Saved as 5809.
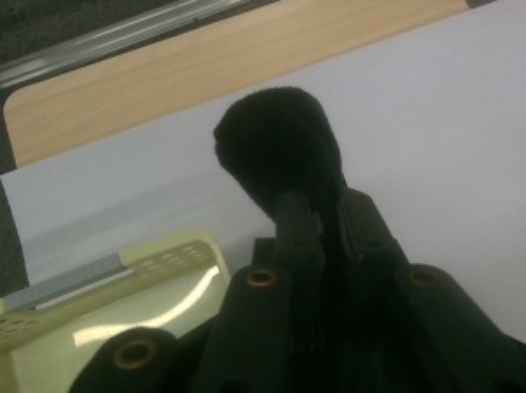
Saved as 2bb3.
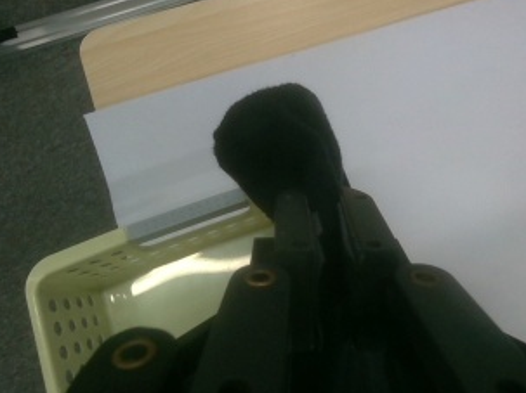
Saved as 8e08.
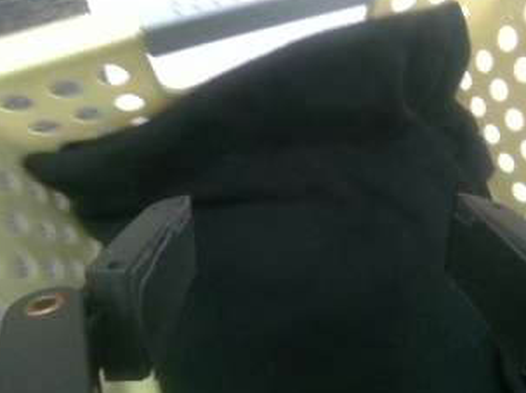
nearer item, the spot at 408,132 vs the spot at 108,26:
The spot at 108,26
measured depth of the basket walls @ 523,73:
0.147 m
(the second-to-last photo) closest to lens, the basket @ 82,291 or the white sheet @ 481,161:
The basket
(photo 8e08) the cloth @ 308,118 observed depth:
0.175 m
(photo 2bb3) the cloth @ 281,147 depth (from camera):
0.113 m
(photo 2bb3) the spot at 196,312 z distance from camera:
0.313 m
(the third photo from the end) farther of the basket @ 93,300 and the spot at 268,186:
The basket @ 93,300
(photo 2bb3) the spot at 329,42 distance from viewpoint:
0.367 m
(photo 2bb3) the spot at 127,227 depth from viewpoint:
0.246 m
